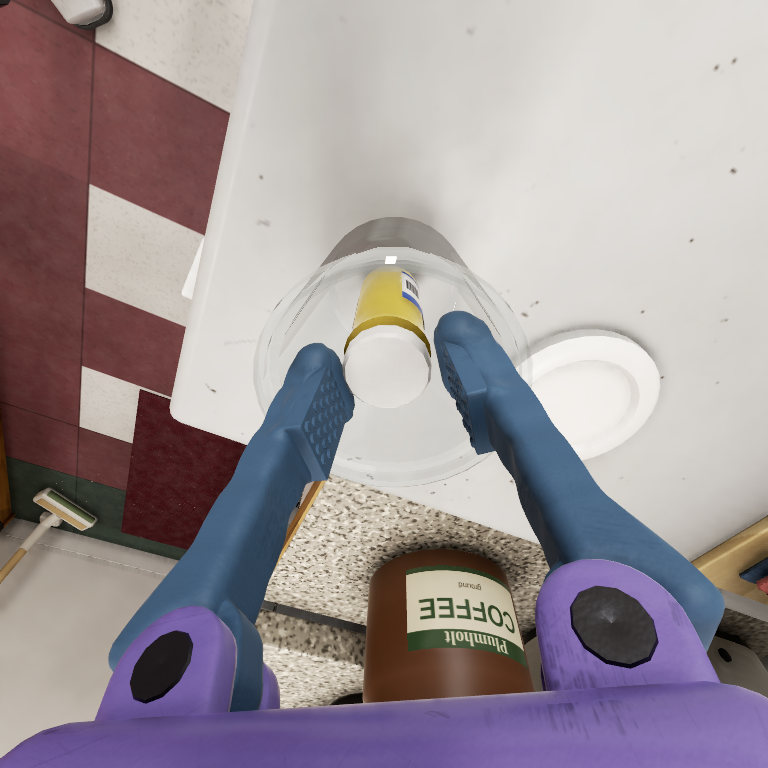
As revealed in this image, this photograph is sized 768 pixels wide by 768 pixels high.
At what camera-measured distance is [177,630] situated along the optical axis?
0.063 m

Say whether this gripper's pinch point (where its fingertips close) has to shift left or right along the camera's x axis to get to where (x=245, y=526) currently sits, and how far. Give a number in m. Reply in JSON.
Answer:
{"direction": "left", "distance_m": 0.032}

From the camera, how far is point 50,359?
1.317 metres

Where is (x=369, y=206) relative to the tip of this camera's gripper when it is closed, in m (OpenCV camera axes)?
(-0.009, -0.073, 0.039)

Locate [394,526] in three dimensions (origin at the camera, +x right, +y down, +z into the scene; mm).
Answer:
(10, 138, 383)

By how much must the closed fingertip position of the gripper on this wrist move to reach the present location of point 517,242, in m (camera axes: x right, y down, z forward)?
(0.059, -0.059, 0.046)

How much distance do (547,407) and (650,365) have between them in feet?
0.180

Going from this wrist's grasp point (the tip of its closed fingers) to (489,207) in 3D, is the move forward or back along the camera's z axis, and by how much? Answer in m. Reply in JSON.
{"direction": "forward", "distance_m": 0.038}

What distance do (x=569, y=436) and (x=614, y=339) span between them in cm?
6.6

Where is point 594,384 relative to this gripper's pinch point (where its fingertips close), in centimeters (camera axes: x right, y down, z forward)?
(11.3, 0.6, 8.0)

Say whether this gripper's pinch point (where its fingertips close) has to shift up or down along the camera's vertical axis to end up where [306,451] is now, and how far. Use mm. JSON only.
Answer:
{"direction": "down", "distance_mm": 24}

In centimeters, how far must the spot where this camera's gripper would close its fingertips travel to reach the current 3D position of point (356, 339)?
1.6

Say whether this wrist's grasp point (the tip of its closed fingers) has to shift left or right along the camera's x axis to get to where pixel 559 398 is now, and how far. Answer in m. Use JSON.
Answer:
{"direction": "right", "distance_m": 0.096}

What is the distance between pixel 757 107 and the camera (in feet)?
0.497

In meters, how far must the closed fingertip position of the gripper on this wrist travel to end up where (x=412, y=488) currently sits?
0.165

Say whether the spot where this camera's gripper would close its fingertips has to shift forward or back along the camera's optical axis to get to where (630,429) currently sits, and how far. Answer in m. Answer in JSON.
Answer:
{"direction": "forward", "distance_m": 0.093}

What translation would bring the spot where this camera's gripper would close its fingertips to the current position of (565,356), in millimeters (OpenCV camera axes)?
(91, -8, 67)

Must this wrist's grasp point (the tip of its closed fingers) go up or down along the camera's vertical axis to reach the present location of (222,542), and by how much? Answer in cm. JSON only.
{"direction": "down", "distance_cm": 3.8}

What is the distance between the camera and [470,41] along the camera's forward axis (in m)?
0.143

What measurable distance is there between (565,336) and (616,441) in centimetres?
8.0
